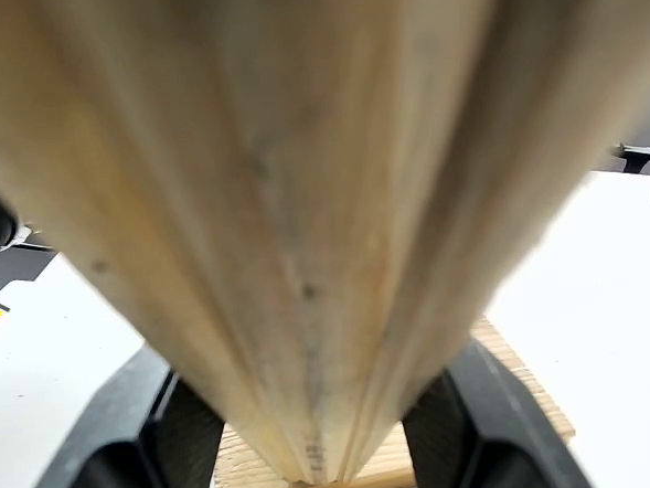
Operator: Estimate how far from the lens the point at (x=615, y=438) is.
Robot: The distance between the lens and the point at (x=615, y=438) is 0.238 metres.
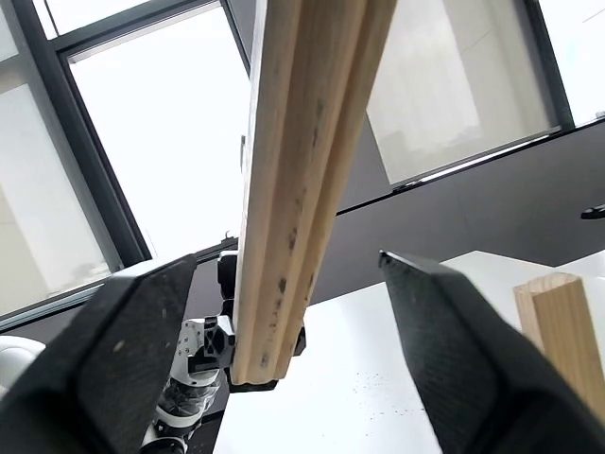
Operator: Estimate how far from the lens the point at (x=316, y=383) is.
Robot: The distance between the lens and the point at (x=316, y=383) is 0.545 metres.
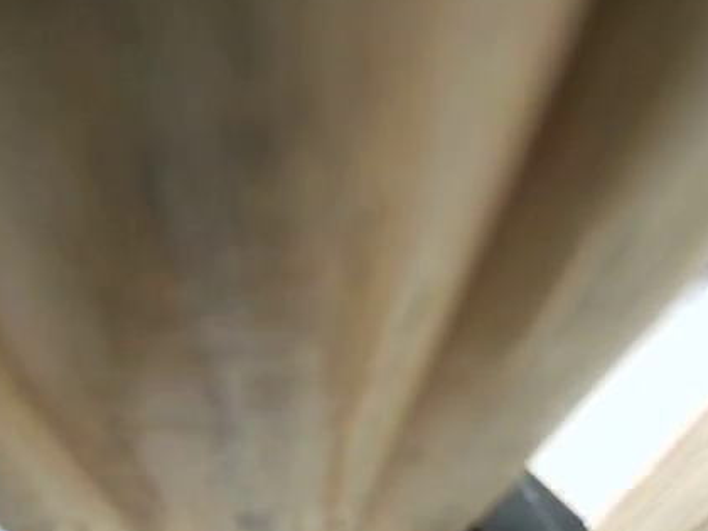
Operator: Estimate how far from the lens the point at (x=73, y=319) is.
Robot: The distance between the lens and the point at (x=73, y=319) is 0.036 metres.
